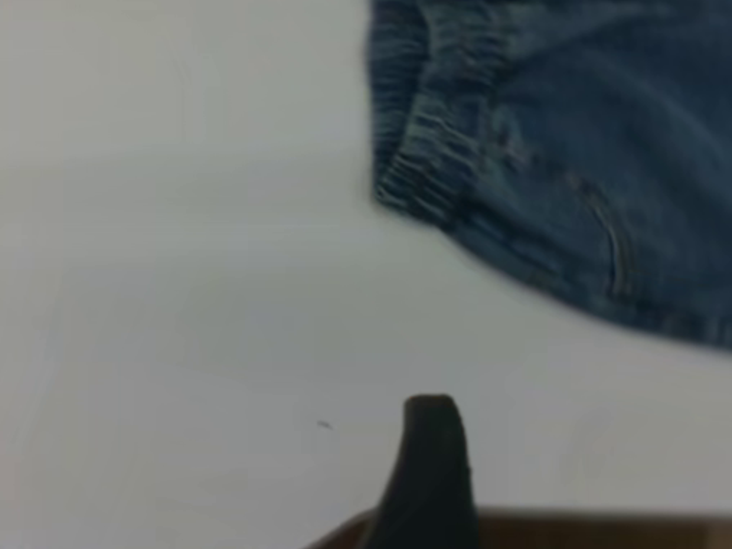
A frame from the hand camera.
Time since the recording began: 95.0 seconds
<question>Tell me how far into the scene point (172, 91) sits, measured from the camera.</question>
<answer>47.5 centimeters from the camera.</answer>
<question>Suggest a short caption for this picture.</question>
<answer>Blue denim on a white surface</answer>
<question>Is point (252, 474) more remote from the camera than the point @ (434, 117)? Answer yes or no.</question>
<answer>No.</answer>
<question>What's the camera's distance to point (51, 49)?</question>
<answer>47.8 centimeters from the camera.</answer>
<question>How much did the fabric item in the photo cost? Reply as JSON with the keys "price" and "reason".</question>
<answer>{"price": null, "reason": "The photo doesn't show what it cost."}</answer>
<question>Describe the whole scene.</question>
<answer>A piece of dark blue denim with visible stitching lies on a plain white surface, running out of view at the upper right. A dark gripper finger reaches in from the bottom edge, where a strip of brown is also visible. The picture is somewhat blurry.</answer>
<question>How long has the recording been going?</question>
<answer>95.0 seconds</answer>
